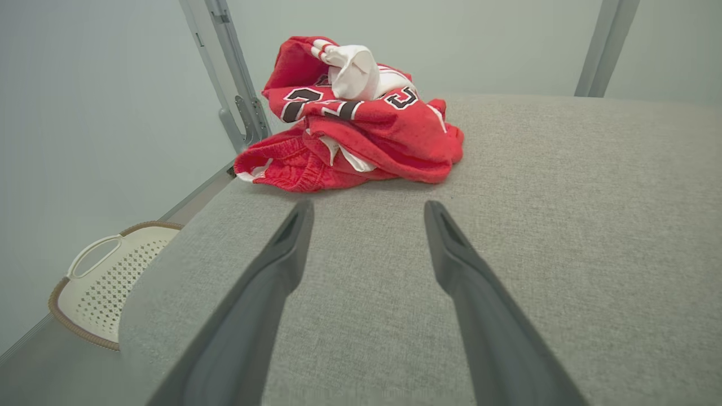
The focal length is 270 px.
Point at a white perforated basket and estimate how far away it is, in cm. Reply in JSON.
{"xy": [104, 279], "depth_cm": 54.6}
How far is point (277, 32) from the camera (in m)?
0.816
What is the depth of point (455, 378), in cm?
15.4
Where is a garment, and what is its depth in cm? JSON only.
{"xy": [355, 119], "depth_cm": 23.6}
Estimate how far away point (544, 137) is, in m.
0.297
